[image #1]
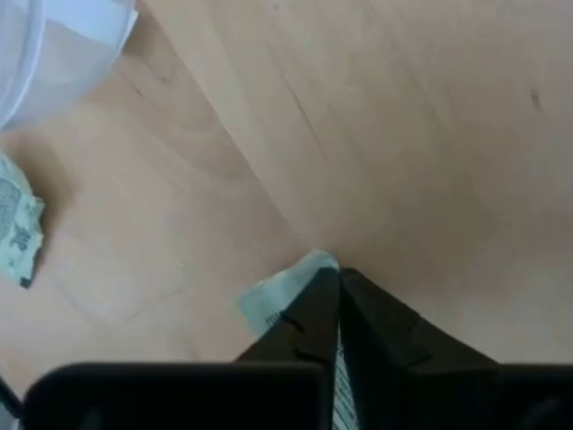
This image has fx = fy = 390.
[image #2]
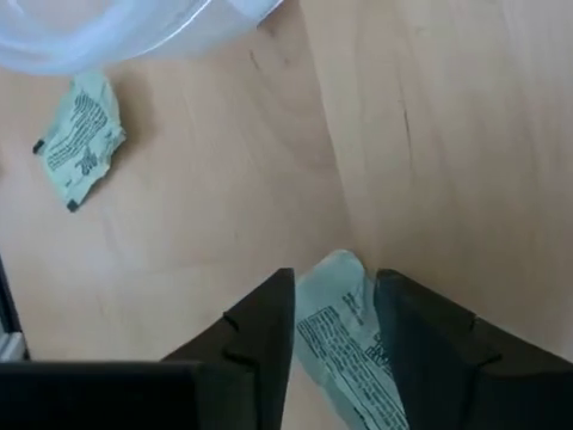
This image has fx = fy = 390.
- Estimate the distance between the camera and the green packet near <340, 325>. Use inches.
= 4.0
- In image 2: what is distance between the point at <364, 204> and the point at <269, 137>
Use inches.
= 1.2
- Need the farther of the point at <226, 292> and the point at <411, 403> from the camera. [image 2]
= point at <226, 292>
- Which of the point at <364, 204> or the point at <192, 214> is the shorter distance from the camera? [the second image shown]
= point at <364, 204>
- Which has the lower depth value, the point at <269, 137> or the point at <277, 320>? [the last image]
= point at <277, 320>
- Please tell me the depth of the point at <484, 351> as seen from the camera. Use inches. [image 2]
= 2.4
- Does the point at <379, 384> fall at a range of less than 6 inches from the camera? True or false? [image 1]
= true
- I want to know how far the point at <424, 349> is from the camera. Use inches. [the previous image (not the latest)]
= 2.4
